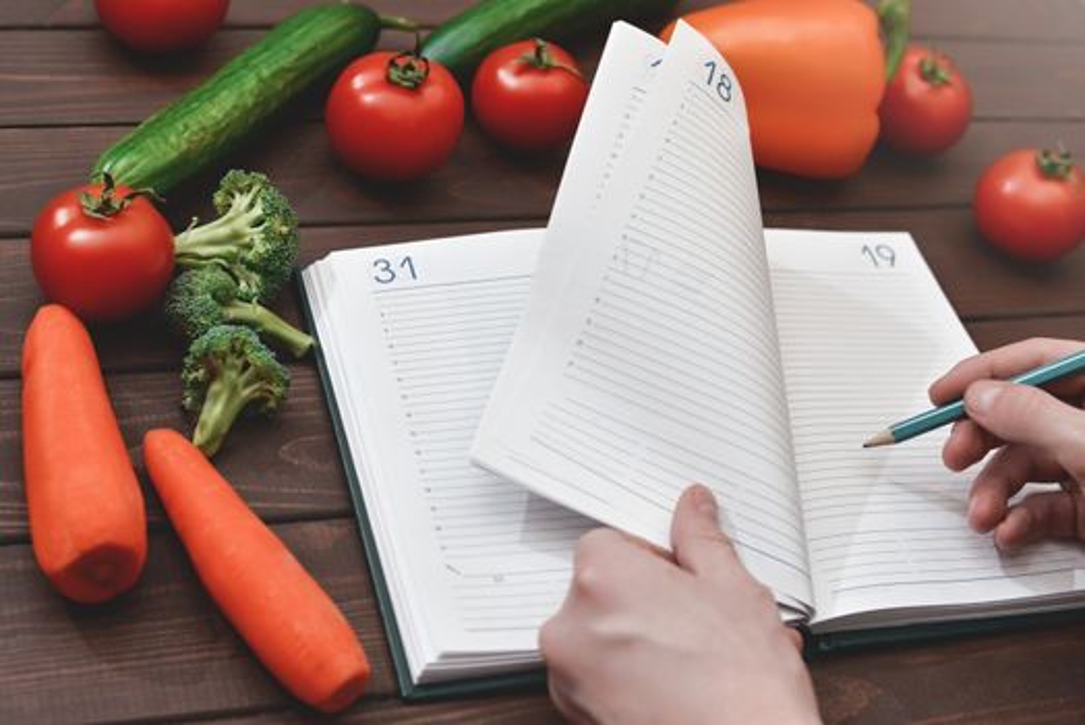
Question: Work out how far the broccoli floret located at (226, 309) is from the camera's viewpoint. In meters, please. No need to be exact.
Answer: It's about 0.96 m away.

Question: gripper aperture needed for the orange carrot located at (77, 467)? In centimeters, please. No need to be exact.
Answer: My estimate is 4 cm.

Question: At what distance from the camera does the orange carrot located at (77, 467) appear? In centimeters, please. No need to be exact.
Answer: Roughly 85 cm from the viewpoint.

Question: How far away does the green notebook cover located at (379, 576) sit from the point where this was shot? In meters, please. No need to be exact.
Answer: About 0.88 m from the camera.

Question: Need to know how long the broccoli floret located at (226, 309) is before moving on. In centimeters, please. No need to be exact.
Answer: Best guess, 7 cm.

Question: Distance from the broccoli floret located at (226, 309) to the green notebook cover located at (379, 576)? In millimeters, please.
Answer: I'd say 157 mm.

